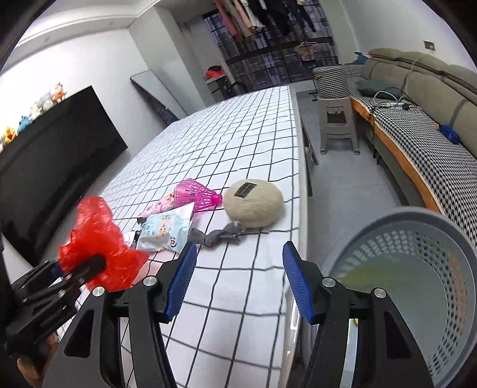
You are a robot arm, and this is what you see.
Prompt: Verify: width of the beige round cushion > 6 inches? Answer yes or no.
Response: no

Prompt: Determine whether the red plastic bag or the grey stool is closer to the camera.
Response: The red plastic bag, by the look of it.

